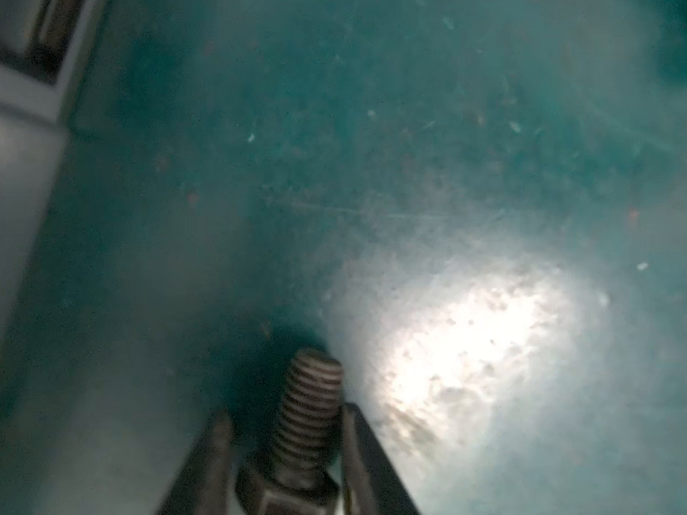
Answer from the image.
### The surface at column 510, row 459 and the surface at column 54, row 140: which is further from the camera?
surface at column 510, row 459

